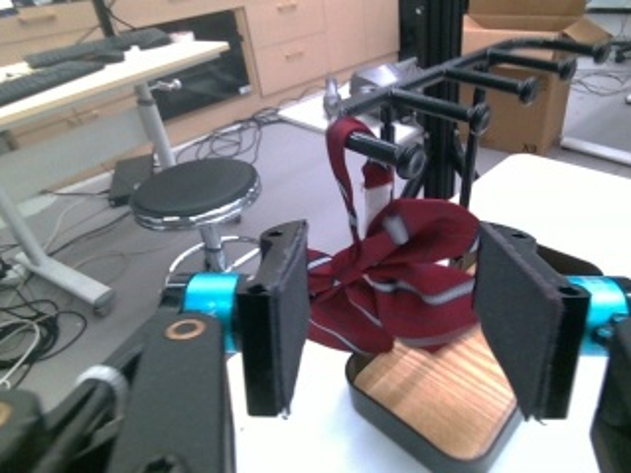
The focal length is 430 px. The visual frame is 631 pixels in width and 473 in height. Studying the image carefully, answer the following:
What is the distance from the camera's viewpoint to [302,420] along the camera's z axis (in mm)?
276

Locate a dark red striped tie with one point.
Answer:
(397, 276)

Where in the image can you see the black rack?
(446, 89)

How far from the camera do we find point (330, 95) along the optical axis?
248.1 centimetres

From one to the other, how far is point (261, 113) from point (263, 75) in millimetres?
223

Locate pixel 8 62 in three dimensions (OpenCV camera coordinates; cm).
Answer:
(-126.0, -72.1, 186.9)

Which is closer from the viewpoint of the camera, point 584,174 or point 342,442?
point 342,442

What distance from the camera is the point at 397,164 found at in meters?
0.15

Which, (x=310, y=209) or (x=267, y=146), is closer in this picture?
(x=310, y=209)

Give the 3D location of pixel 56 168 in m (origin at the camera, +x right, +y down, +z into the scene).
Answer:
(-0.874, -0.231, 1.521)

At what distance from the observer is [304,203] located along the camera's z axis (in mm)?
1767

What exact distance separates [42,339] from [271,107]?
1.90 m

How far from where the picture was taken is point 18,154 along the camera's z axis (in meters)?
1.42

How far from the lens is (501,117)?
1818 mm

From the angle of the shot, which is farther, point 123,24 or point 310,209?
point 123,24

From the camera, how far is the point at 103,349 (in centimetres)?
126.6

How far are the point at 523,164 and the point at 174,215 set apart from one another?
73.0cm

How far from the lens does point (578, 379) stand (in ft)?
0.88

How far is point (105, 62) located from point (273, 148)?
1.04m
